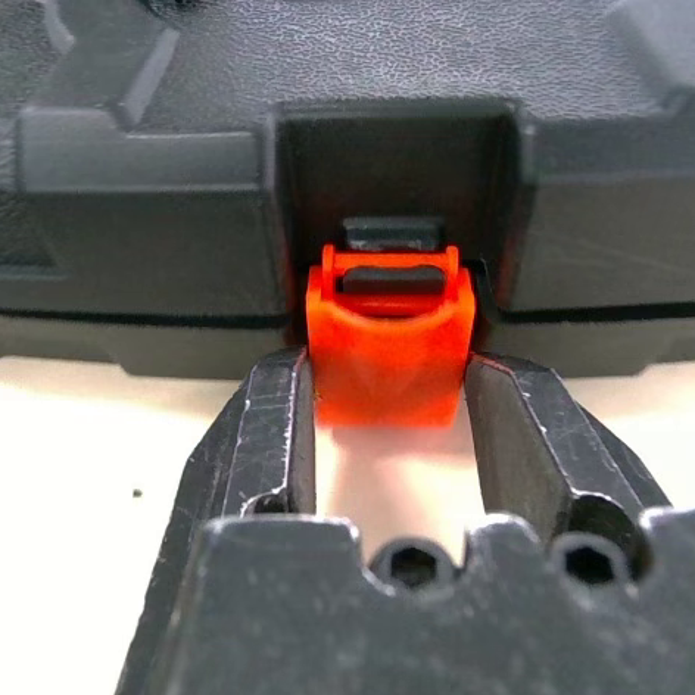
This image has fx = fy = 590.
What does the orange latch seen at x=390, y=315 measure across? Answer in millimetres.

26 millimetres

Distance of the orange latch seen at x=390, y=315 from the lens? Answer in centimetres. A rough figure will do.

9 centimetres

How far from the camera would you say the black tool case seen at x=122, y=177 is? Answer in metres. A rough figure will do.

0.08 metres

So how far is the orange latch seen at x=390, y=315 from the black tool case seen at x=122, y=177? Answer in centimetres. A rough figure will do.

4 centimetres

